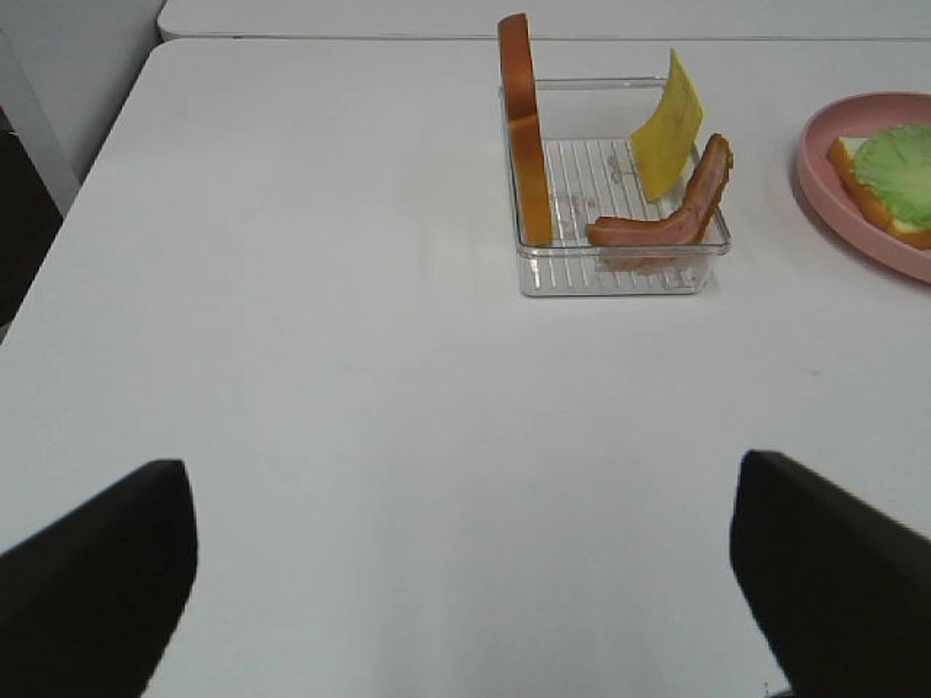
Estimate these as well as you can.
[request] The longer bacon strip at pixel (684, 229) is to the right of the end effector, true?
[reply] yep
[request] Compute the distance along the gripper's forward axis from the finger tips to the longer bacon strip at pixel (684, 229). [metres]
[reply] 0.378 metres
